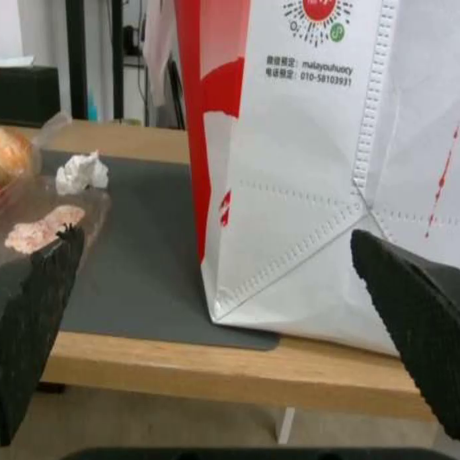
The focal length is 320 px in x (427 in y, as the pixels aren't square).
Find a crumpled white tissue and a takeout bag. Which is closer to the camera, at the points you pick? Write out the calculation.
Crumpled white tissue: pixel (82, 173), depth ≈ 47.5 cm
Takeout bag: pixel (337, 165), depth ≈ 22.9 cm
Depths: 22.9 < 47.5
Answer: takeout bag
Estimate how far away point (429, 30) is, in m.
0.204
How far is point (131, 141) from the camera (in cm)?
70.5
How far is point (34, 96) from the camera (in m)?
0.747
